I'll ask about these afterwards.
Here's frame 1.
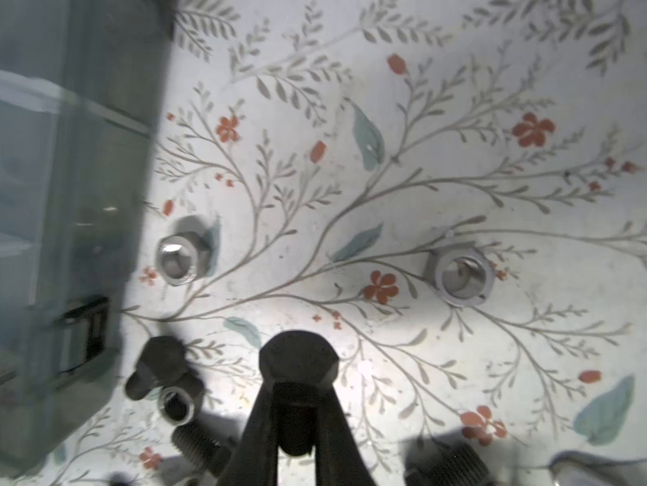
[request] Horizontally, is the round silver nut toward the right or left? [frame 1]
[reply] left
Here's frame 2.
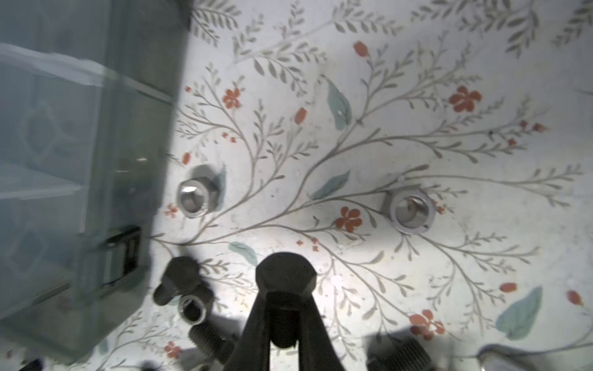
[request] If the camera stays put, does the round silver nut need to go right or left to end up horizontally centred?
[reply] right
